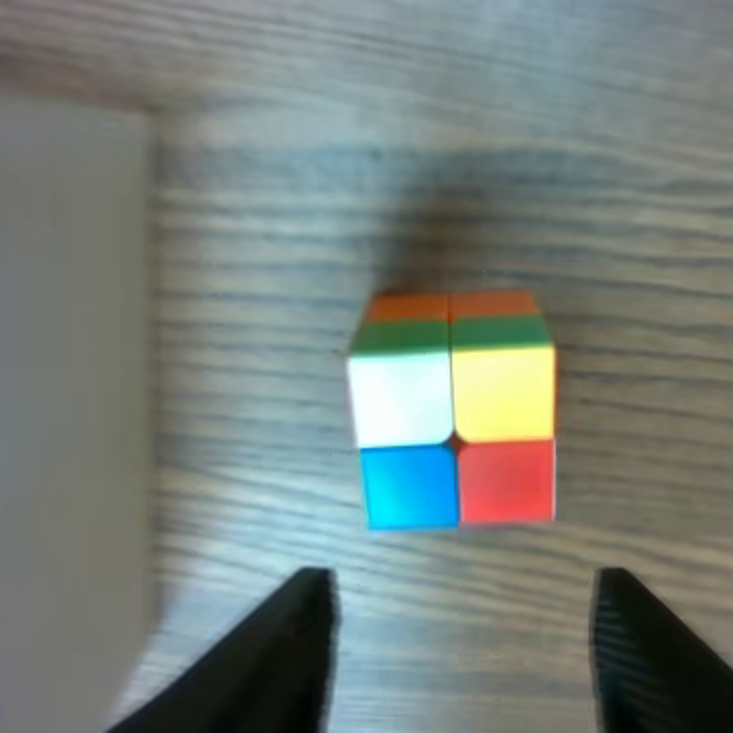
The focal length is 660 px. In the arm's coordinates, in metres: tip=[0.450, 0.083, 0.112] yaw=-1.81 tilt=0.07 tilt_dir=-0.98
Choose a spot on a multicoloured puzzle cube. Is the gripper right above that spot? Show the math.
Multicoloured puzzle cube: pixel (450, 353)
Going straight down, the gripper lands at: (440, 402)
Gap right in the image: about 0.003 m
Gap up in the image: about 0.013 m
Image right, in the arm's axes = (cos(yaw), sin(yaw)) = (cos(-1.81), sin(-1.81)) = (-0.237, -0.972)
Image up, in the arm's axes = (-sin(yaw), cos(yaw)) = (0.972, -0.237)
Move = gap right * image right + gap up * image up = 0.003 * (-0.237, -0.972) + 0.013 * (0.972, -0.237) = (0.012, -0.006) m
Target = tip + move = (0.450, 0.083) + (0.012, -0.006) = (0.462, 0.077) m
Distance to move = sqrt(0.012^2 + (-0.006)^2) = 0.013 m
Lined up (within 0.02 m)? 0.013 < 0.02, so yes
